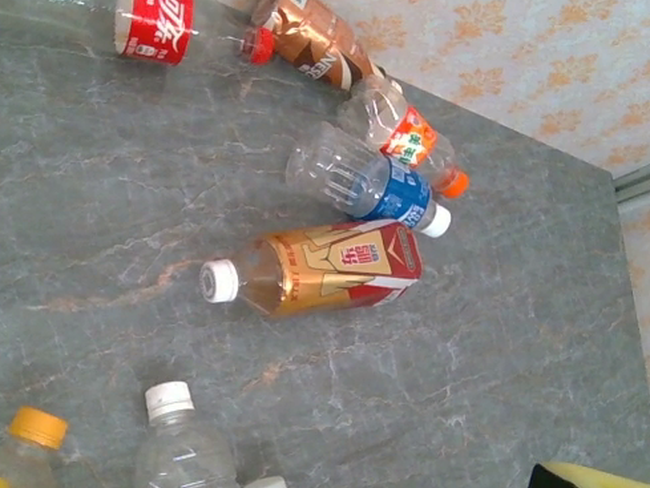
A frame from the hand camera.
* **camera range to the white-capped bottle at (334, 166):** 16.8 in.
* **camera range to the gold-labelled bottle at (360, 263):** 15.9 in.
